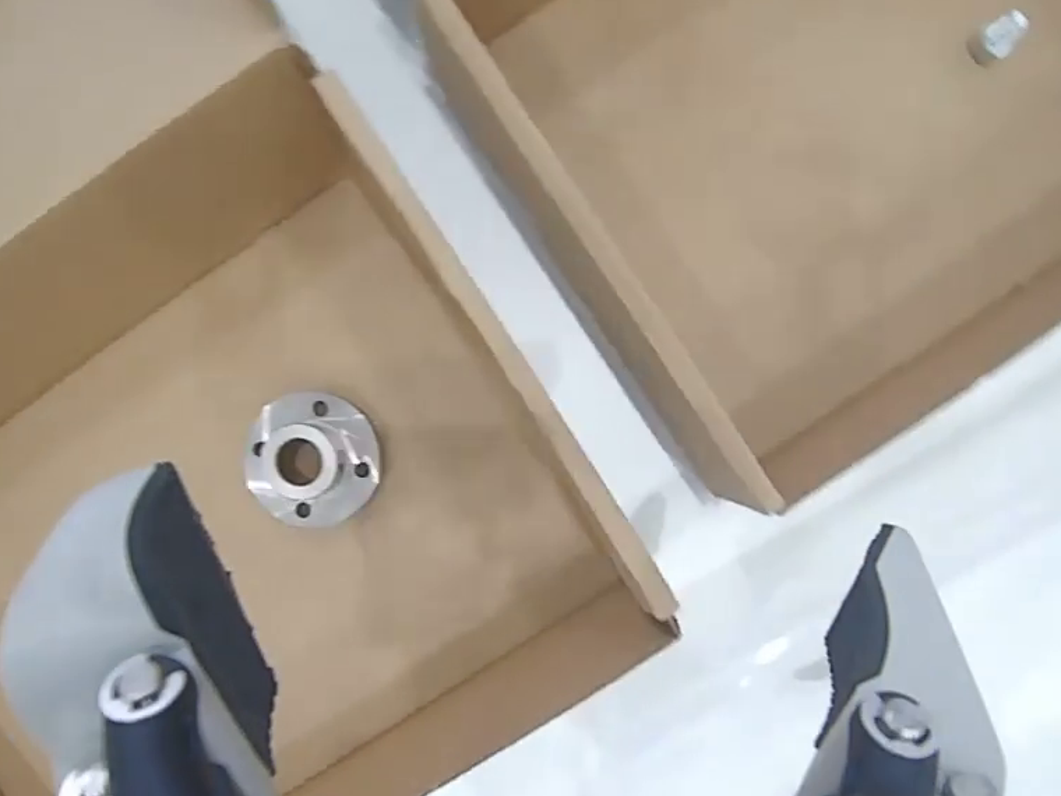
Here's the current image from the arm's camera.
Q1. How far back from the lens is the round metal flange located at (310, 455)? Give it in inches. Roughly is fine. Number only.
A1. 11

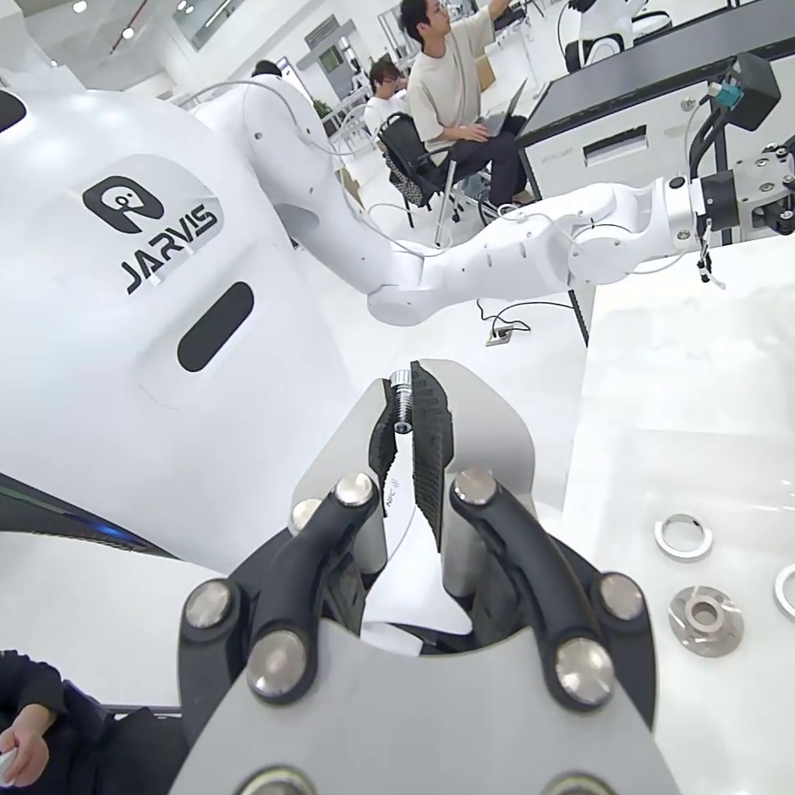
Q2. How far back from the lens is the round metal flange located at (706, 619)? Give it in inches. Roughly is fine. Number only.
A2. 13

